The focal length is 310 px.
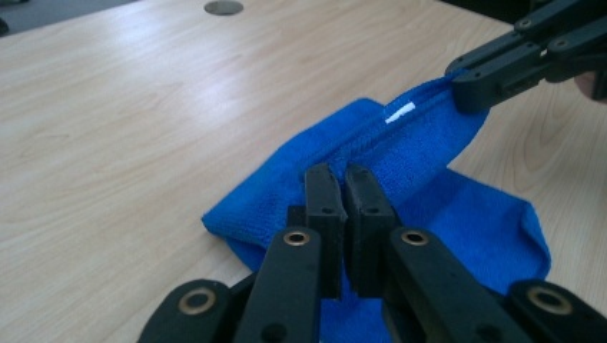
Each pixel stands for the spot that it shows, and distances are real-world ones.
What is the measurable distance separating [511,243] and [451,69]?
0.366ft

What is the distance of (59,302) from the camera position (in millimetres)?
156

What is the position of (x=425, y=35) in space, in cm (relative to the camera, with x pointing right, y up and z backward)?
(15.0, 16.8, -37.9)

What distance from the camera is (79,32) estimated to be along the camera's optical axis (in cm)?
33.1

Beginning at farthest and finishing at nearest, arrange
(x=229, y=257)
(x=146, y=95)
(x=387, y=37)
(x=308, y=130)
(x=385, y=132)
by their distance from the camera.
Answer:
(x=387, y=37)
(x=146, y=95)
(x=308, y=130)
(x=229, y=257)
(x=385, y=132)

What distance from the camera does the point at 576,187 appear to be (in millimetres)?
230

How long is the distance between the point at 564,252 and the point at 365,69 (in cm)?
22.3

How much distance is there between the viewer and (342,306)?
0.160 meters

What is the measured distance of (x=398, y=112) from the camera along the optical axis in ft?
0.517

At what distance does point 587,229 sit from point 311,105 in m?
0.218

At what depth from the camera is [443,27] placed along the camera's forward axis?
1.303 ft

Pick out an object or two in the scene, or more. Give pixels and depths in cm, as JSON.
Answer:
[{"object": "white tag", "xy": [400, 113], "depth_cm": 15.7}, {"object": "cloth", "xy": [431, 207], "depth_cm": 20.4}]

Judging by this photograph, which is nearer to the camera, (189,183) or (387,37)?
(189,183)

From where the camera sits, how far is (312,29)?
369mm

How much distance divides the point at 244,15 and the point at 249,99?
0.171 meters

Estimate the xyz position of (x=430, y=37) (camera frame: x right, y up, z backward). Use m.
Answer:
(0.153, 0.162, -0.374)

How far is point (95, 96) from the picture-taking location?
26.2 cm

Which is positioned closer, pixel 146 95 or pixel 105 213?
pixel 105 213
